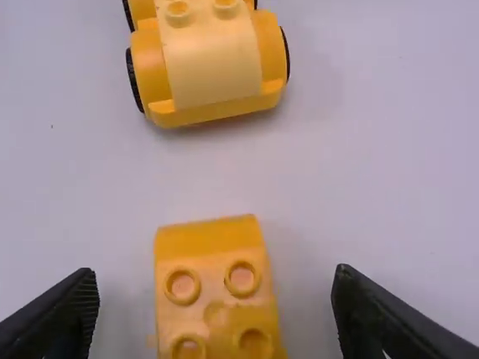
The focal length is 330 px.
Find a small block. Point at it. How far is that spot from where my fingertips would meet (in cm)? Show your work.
Where the fingertips would meet: pixel (213, 284), depth ≈ 9.5 cm
Small block: pixel (214, 287), depth ≈ 8.3 cm
Ahead = object depth - fingertip depth = 8.3 - 9.5 = -1.2 cm
Right of the fingertips ≈ 0.0 cm
Down from the fingertips ≈ -0.4 cm
Total distance = sqrt(ahead^2 + right^2 + down^2) = sqrt((-1.2)^2 + 0.0^2 + (-0.4)^2) = 1.3 cm
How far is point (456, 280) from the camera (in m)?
0.10
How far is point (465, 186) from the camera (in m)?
0.12
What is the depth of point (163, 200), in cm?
12.3
